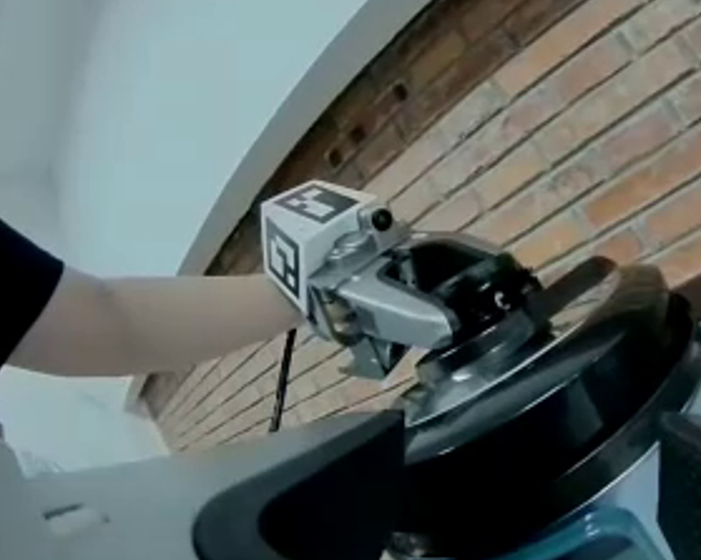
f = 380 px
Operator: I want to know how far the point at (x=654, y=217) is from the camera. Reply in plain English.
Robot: The camera is separated from the point at (x=654, y=217) by 36.3 cm.
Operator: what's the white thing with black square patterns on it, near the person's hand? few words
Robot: a block with fiducial markers
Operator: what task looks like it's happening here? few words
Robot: handling a pot lid
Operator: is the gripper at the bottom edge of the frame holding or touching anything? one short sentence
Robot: It seems to be at the rim of the dark, shiny round lid, but I can't tell if it's actually gripping it.
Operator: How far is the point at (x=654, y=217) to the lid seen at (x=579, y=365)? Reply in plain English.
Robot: The distance separating the point at (x=654, y=217) and the lid seen at (x=579, y=365) is roughly 38.3 cm.
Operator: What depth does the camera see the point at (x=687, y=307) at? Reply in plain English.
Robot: The point at (x=687, y=307) sits 14.4 cm from the camera.
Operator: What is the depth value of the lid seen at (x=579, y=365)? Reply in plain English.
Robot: Along the camera's viewing axis, the lid seen at (x=579, y=365) is 13.0 cm out.
